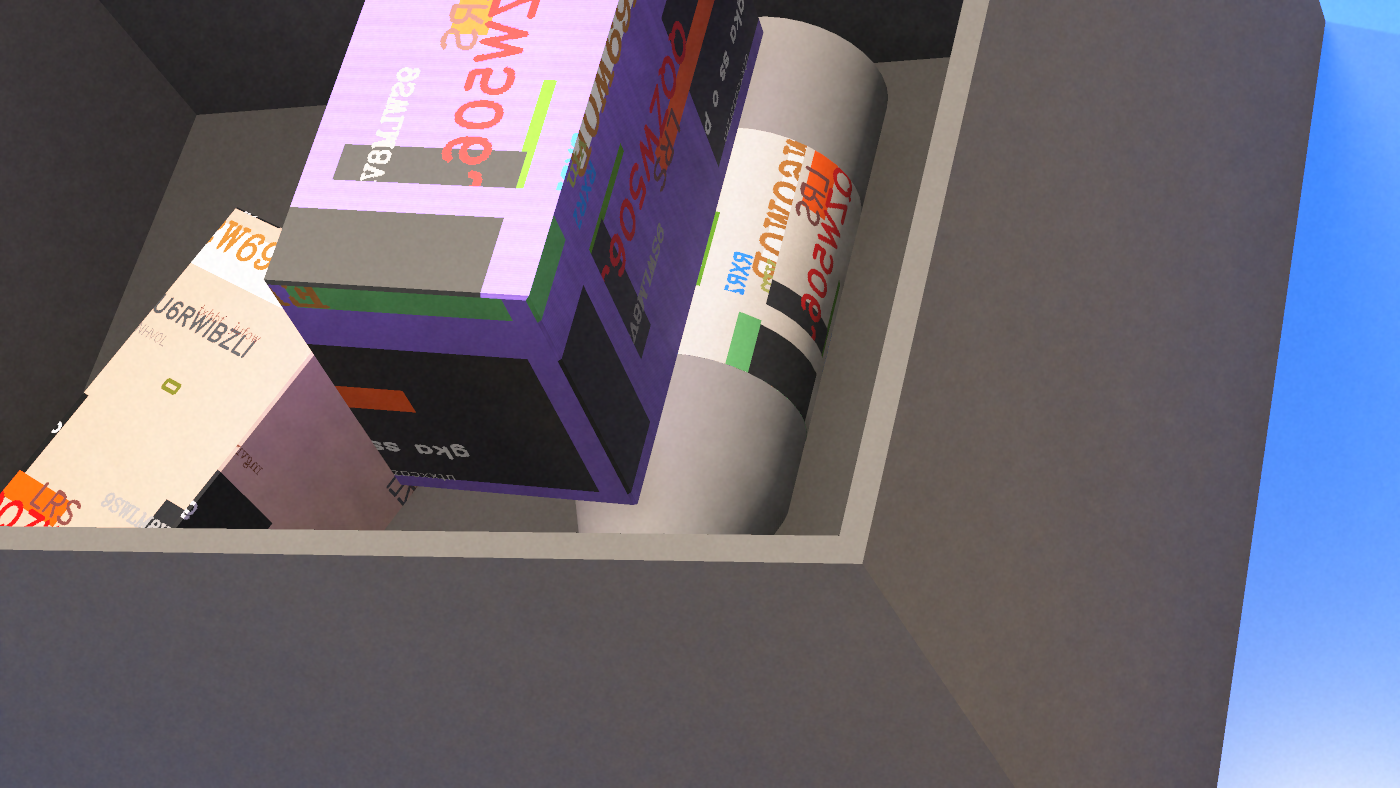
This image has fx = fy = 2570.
What's the camera depth reading for point [812, 59]? -> 28.6 inches
What's the camera depth reading for the box at [515, 230]? -> 23.1 inches
Please determine how far apart the box at [515, 230] and point [115, 409] are. -> 7.8 inches
